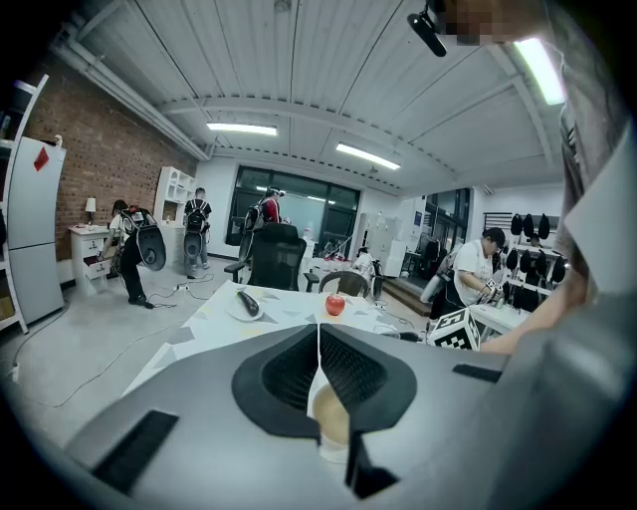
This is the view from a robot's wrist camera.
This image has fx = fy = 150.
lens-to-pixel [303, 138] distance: 262 centimeters.
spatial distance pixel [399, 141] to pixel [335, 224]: 263 centimeters.
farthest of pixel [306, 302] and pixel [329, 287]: Pixel [329, 287].
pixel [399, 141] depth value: 200 centimeters.
